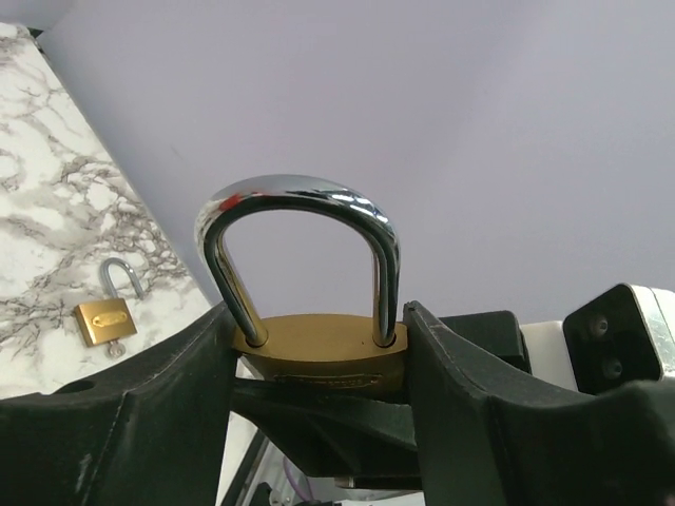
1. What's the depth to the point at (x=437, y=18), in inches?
21.9
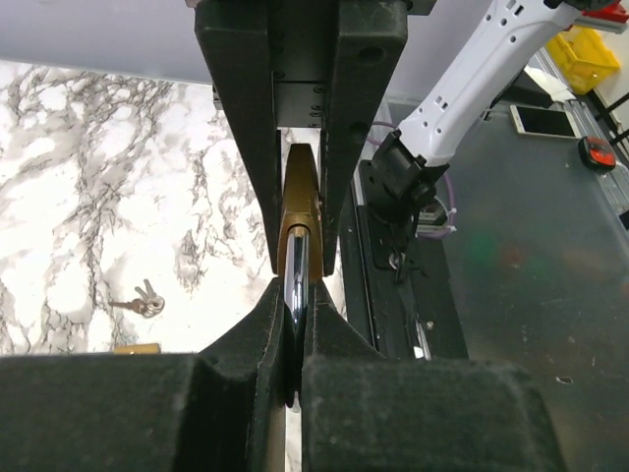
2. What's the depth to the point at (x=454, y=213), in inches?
24.5
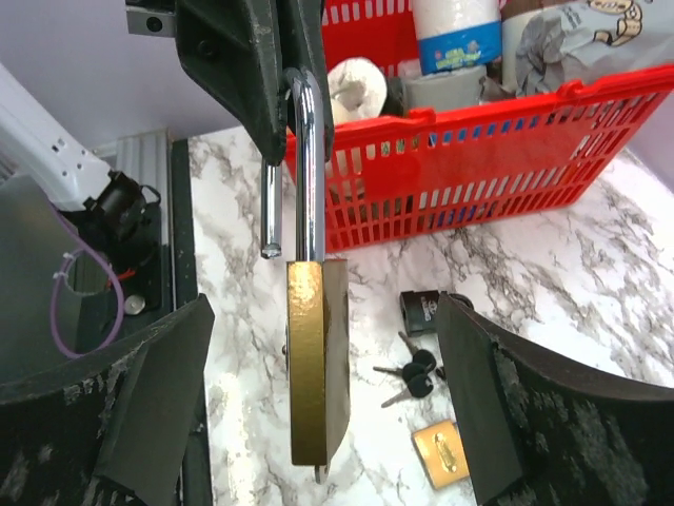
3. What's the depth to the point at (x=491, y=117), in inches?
15.4
